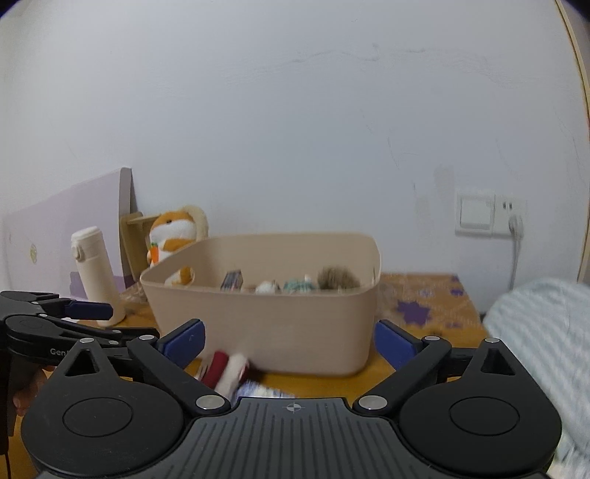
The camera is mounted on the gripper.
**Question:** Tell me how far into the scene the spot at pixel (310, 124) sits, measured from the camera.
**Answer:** approximately 49.3 cm

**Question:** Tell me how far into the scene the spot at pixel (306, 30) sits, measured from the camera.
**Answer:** approximately 41.6 cm

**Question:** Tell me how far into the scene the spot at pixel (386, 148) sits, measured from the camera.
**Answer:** approximately 47.0 cm

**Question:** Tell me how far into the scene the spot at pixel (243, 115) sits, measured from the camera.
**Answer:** approximately 52.0 cm

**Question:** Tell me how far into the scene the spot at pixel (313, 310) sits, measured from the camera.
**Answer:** approximately 24.9 cm

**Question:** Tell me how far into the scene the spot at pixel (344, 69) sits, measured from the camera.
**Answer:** approximately 43.3 cm

